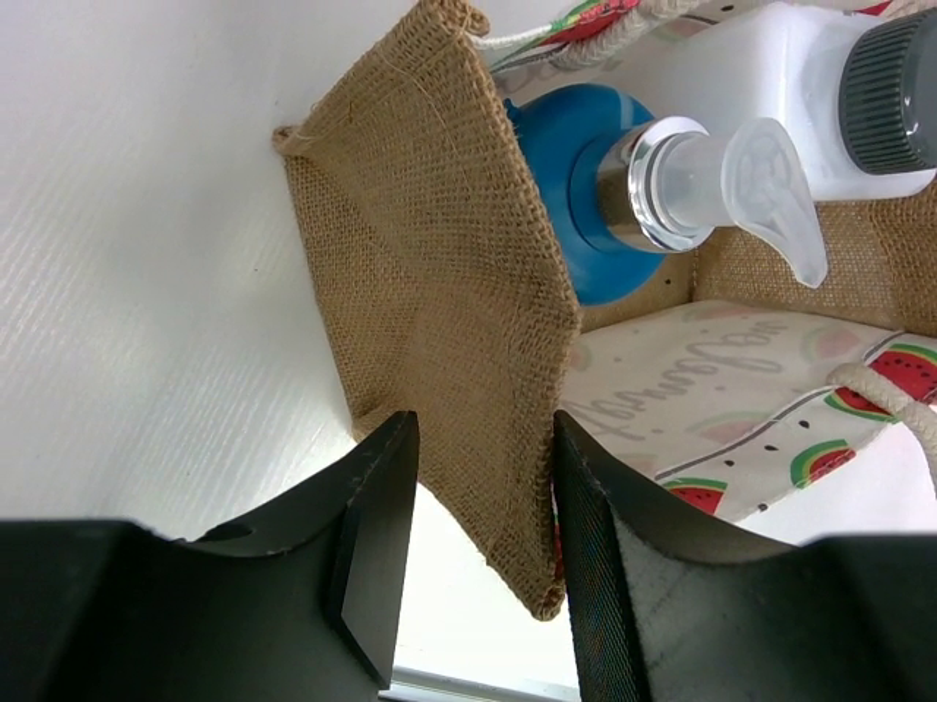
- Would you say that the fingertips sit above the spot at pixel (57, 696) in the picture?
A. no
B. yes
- B
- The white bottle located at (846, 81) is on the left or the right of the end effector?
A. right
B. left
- A
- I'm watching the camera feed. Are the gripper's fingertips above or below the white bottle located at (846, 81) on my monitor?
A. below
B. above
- A
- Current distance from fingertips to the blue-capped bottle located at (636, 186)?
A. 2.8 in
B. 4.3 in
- A
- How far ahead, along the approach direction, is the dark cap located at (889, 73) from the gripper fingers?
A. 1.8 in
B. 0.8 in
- A
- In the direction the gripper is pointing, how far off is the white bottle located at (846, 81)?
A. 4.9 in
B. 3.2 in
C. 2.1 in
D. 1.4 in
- C
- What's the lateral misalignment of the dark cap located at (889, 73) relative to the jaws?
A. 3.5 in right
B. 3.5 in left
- A
